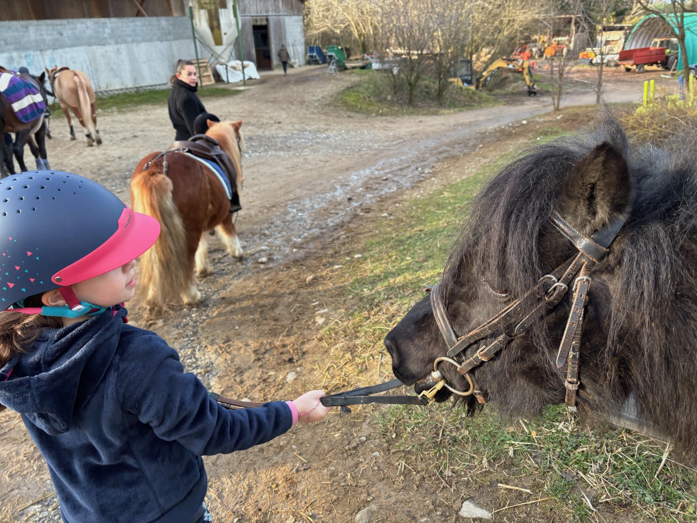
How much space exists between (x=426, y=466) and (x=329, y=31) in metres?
35.0

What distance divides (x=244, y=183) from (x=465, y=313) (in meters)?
7.91

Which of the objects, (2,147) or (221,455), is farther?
(2,147)

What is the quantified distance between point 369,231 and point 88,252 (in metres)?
5.07

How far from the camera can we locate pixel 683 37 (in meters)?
8.23

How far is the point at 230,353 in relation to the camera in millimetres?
3982

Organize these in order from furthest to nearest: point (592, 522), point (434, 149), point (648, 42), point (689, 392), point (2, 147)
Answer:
point (648, 42) → point (434, 149) → point (2, 147) → point (592, 522) → point (689, 392)

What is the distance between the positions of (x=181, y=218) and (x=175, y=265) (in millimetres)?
480

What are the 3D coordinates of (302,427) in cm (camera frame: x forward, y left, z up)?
(305, 31, -112)

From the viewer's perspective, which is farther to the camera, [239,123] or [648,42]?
[648,42]

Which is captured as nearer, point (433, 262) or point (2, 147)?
point (433, 262)

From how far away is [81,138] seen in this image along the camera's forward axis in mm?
12961

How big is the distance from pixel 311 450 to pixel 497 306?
1.75 meters

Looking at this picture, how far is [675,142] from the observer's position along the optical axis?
1.85 metres

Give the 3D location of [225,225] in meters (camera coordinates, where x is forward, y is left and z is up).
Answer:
(5.60, 1.52, 0.44)

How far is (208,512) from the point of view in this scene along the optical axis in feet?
6.12

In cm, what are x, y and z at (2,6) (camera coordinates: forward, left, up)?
(2006, 1537, 1133)

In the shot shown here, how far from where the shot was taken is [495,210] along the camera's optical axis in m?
1.66

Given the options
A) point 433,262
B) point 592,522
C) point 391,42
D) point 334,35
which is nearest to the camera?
point 592,522

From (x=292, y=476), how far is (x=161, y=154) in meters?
3.48

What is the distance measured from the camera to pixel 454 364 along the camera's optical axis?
1773mm

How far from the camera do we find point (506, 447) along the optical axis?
2.56 m

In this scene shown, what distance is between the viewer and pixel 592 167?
4.54 feet
